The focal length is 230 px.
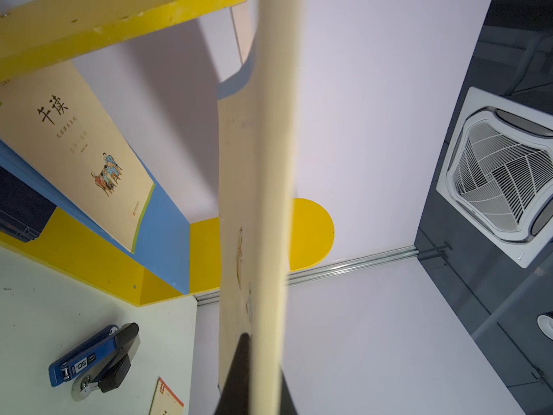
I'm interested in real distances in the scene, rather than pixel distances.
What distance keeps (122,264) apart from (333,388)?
71.8cm

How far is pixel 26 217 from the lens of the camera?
313 mm

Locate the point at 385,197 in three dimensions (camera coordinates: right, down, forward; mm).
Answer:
(348, -30, 795)

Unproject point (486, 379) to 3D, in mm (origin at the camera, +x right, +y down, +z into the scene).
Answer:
(595, 462, 717)

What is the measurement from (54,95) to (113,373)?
0.434 metres

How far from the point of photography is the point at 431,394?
709mm

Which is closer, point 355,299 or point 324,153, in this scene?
point 324,153

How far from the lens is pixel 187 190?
676 mm

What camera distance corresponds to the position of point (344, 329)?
0.844 metres

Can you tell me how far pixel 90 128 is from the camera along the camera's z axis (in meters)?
0.329

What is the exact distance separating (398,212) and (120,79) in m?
0.887

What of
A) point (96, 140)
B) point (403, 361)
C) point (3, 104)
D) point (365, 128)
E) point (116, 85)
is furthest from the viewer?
point (403, 361)

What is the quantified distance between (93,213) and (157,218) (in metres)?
0.184

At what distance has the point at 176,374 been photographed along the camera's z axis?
70.2 cm

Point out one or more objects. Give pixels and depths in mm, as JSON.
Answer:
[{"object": "stapler", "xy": [86, 362], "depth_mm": 362}]

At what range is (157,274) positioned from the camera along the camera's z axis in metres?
0.456

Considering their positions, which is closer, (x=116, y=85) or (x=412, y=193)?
(x=116, y=85)

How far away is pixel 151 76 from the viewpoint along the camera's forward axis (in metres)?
0.478
